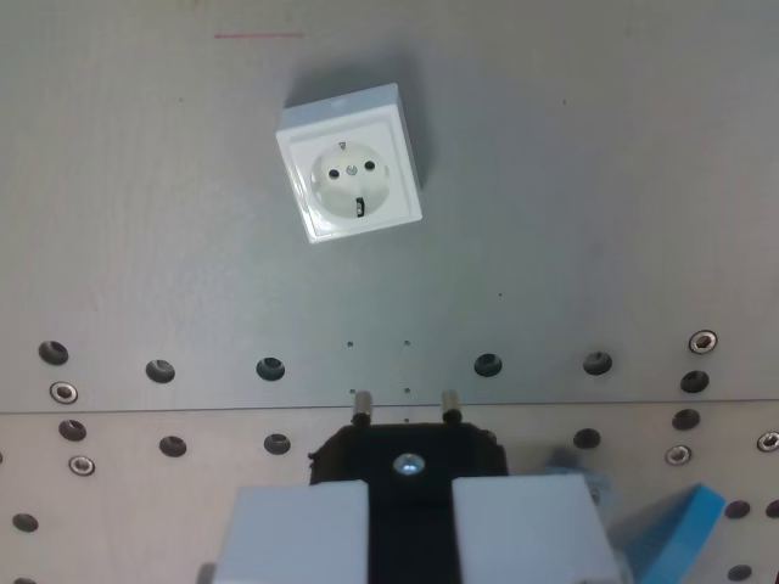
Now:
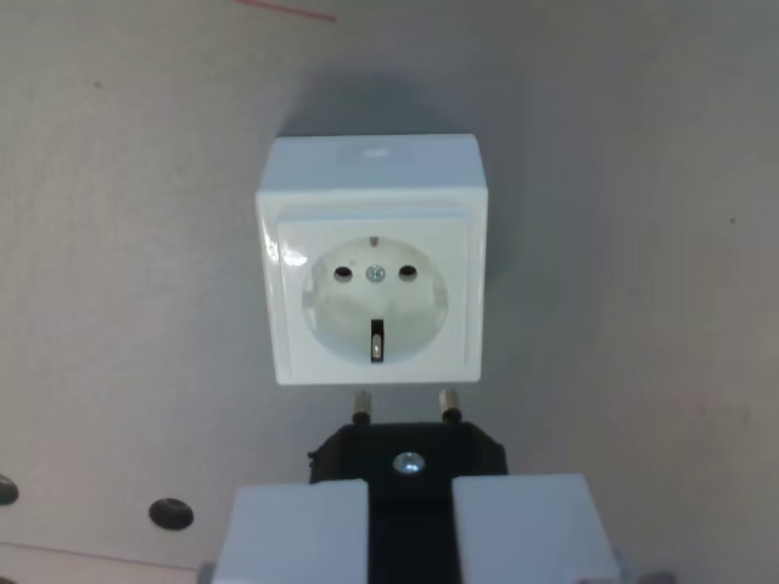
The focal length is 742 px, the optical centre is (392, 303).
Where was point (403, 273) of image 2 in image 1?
[367, 166]
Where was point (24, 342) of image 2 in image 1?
[164, 267]
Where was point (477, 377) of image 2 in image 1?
[420, 217]
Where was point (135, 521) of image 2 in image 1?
[248, 379]
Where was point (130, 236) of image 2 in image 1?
[214, 187]
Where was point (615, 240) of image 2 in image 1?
[496, 129]
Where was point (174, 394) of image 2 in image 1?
[256, 285]
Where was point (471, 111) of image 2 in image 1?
[390, 69]
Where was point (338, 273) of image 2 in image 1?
[331, 174]
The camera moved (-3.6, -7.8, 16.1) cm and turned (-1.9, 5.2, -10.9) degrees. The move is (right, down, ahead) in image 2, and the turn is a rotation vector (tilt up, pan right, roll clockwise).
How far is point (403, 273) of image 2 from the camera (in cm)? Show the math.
Match in image 1: (367, 166)
Lens distortion: small
Without the rotation = (367, 166) rotated by (1.9, -5.2, 10.9) degrees = (328, 131)
Shift in y = 131 - 273 = -142 px
Pixels from centre = 131 - 303 = -172 px
Depth = (focal length * move down - pixels from centre * move ahead) / shift = (742 * (-7.8) - (-172) * 16.1) / (-142) = (-5787.6 - (-2769.2)) / (-142) = -3018.4 / (-142) = 21.3 cm
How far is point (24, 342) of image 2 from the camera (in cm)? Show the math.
Match in image 1: (164, 267)
Lens distortion: small
Without the rotation = (164, 267) rotated by (1.9, -5.2, 10.9) degrees = (101, 190)
Shift in y = 190 - 342 = -152 px
Pixels from centre = 190 - 303 = -113 px
Depth = (focal length * move down - pixels from centre * move ahead) / shift = (742 * (-7.8) - (-113) * 16.1) / (-152) = (-5787.6 - (-1819.3)) / (-152) = -3968.3 / (-152) = 26.1 cm
